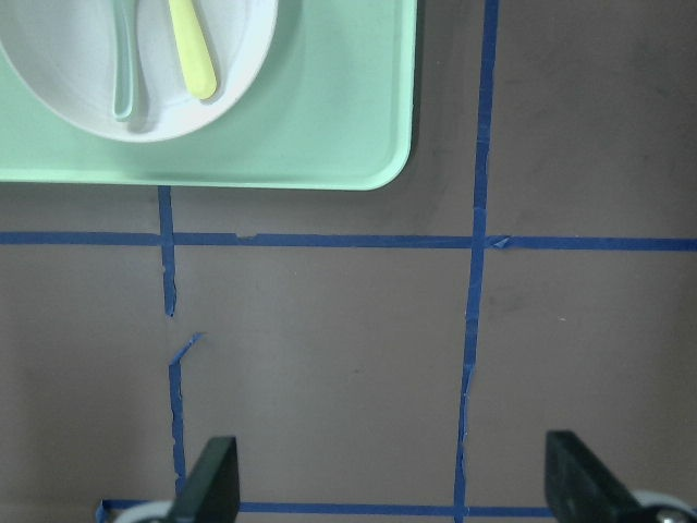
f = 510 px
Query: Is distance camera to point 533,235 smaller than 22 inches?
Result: yes
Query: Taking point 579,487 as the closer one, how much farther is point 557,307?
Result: about 11 inches
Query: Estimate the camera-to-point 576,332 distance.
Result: about 16 inches
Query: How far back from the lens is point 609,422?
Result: about 17 inches
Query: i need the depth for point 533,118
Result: about 15 inches
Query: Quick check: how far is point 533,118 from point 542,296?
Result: about 5 inches
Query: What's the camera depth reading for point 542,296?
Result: about 16 inches
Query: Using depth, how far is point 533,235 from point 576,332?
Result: about 4 inches
